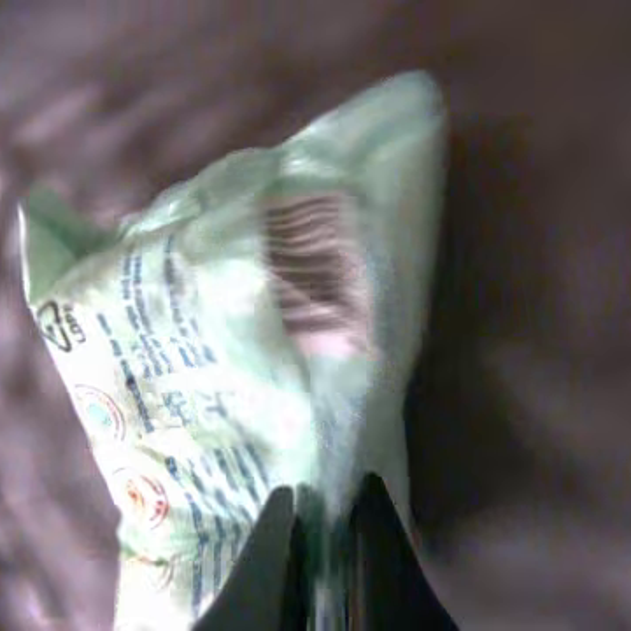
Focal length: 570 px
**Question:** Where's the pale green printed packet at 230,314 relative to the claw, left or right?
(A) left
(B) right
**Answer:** (A)

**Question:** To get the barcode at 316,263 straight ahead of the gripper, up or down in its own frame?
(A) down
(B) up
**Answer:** (B)

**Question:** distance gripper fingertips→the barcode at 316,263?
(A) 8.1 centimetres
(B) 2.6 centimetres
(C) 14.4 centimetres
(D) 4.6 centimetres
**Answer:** (D)

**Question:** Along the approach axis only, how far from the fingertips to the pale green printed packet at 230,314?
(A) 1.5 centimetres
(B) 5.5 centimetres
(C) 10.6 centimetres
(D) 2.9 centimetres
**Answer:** (D)

